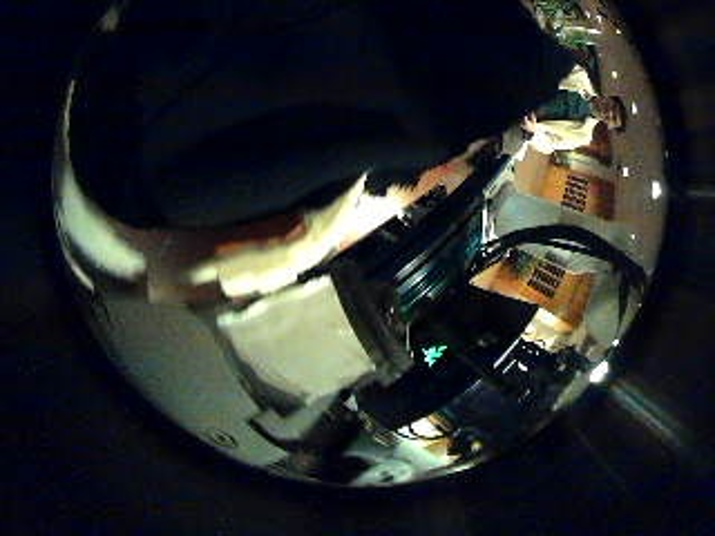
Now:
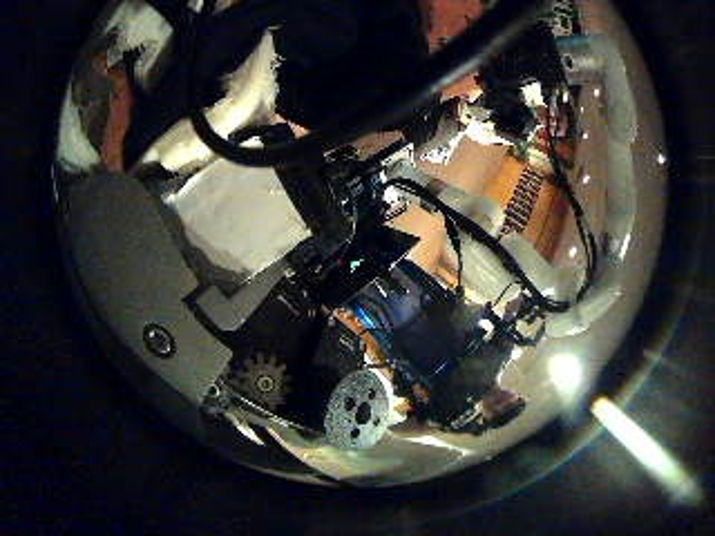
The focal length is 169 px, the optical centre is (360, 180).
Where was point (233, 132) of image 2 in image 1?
moved
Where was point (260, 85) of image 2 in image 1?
moved
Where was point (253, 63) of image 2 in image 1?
moved
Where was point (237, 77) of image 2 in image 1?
moved
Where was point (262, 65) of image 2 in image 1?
moved
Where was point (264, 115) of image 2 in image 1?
moved
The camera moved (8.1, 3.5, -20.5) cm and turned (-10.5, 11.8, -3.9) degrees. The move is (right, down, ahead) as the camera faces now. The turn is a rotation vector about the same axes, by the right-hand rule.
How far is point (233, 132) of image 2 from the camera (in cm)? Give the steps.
Match in image 1: it moved, so can't triangulate
Depth by eye ≈ 8.8 cm
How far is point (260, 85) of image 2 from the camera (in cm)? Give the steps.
Match in image 1: it moved, so can't triangulate
Depth by eye ≈ 8.7 cm
